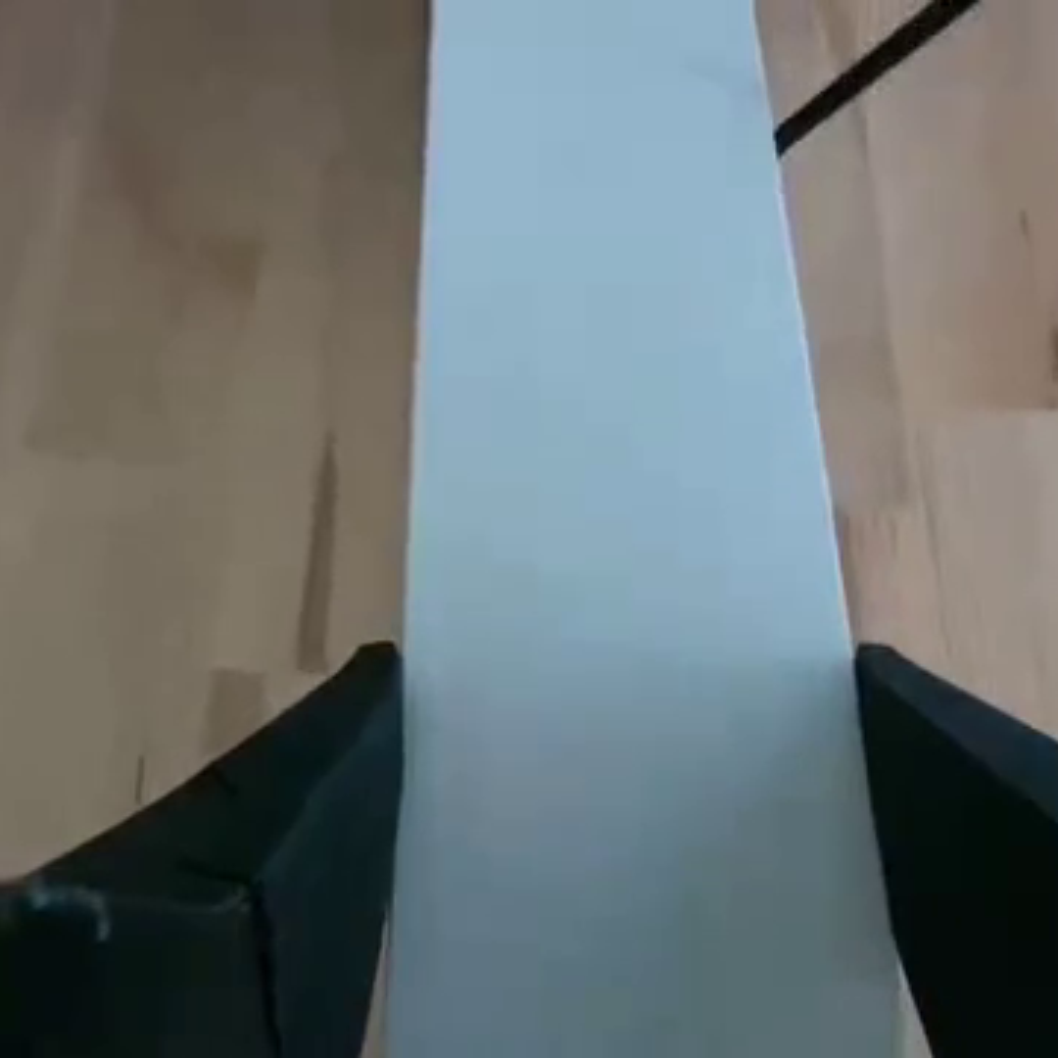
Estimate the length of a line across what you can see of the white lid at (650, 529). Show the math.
Real span ≈ 5.0 cm
Edges: (409, 529), (833, 529)
Span in pixels = 833 - 409 = 424 px
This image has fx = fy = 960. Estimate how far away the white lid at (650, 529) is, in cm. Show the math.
Depth = focal length * real span / span in pixels = 960 * 5.0 / 424 = 11.3 cm
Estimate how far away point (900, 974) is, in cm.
9.4
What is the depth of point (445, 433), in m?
0.12
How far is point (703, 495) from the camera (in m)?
0.11
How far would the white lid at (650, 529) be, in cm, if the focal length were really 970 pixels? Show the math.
Depth = focal length * real span / span in pixels = 970 * 5.0 / 424 = 11.4 cm
